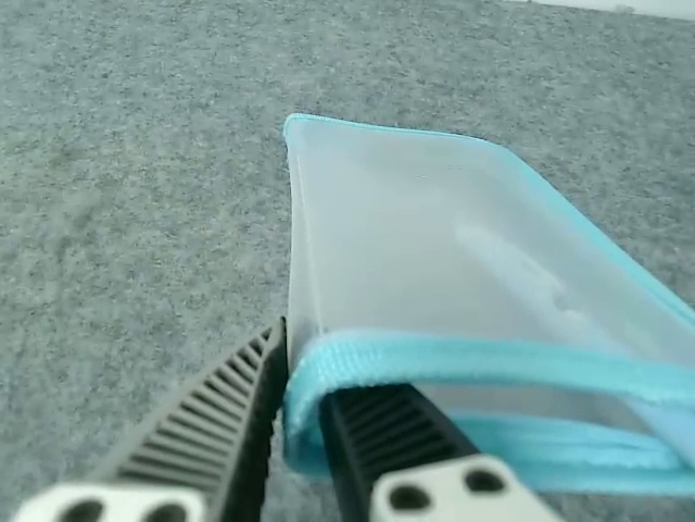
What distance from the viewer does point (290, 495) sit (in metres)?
0.188

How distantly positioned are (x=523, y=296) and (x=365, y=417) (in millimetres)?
147

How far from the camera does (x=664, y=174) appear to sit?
0.293 meters

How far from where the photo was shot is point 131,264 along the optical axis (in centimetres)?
22.8

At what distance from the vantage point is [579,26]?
378 millimetres

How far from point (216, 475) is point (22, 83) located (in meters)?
0.301

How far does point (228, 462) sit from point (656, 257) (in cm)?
25.8

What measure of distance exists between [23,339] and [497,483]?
0.210 meters

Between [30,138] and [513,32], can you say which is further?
[513,32]

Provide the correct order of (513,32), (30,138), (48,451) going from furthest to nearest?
(513,32)
(30,138)
(48,451)

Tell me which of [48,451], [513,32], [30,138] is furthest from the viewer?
[513,32]

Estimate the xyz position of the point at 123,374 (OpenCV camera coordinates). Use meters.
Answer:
(-0.093, 0.045, 0.204)

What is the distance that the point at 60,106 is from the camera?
0.277 metres

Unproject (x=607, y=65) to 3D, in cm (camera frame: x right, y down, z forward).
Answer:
(18.6, -14.3, 35.3)

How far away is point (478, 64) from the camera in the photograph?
34.2 cm

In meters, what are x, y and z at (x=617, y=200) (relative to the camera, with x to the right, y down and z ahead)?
(0.154, -0.037, 0.281)

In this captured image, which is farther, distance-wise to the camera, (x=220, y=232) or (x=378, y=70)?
(x=378, y=70)

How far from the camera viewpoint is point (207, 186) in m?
0.252

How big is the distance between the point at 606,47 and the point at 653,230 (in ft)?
0.571

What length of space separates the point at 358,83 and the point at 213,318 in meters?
0.188

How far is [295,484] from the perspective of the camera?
0.190 m

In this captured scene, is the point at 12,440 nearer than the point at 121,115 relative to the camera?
Yes

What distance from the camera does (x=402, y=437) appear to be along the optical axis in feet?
0.295
